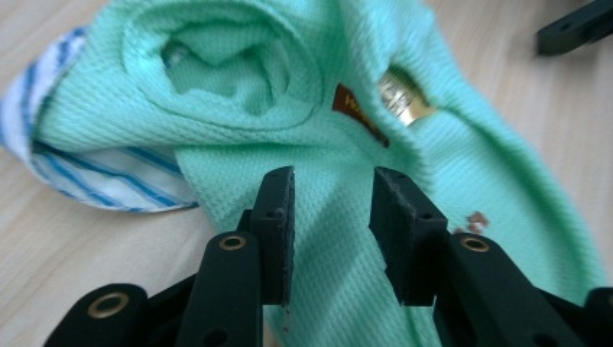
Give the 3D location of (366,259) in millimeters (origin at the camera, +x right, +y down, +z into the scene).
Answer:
(21, 29, 105)

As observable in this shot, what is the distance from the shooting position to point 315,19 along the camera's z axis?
0.428ft

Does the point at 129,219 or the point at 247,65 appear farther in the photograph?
the point at 247,65

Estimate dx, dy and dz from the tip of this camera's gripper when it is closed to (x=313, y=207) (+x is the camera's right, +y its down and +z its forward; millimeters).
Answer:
(-8, 6, 2)

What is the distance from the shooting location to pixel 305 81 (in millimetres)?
140

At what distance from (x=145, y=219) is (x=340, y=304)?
0.265 feet

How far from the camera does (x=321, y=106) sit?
141mm

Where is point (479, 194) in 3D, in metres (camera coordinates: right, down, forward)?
(0.077, 0.010, 0.138)

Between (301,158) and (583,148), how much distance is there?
5.60 inches

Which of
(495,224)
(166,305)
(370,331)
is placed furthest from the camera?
(495,224)

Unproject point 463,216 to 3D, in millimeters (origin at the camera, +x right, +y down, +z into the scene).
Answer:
(68, 19, 133)

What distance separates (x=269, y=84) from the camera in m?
0.14

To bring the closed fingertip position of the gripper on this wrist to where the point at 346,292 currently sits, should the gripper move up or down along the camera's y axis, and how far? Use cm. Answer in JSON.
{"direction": "down", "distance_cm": 3.8}

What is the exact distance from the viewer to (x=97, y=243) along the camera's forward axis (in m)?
0.12

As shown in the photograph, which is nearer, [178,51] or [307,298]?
[307,298]

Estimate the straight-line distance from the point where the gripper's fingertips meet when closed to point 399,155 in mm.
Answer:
29

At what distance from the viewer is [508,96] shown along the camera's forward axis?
0.16 metres

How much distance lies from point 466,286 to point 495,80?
0.484 feet

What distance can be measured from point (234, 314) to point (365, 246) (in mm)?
63

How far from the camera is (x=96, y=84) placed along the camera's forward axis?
0.377 feet

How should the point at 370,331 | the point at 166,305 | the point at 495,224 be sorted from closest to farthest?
the point at 166,305
the point at 370,331
the point at 495,224

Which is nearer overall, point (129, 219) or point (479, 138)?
point (129, 219)

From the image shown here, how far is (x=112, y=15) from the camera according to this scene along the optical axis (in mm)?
120

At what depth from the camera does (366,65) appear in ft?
0.39

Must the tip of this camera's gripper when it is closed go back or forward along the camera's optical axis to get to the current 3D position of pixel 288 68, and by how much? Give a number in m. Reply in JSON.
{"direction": "forward", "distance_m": 0.028}

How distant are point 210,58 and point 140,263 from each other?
0.09m

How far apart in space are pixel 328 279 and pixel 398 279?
4.1 cm
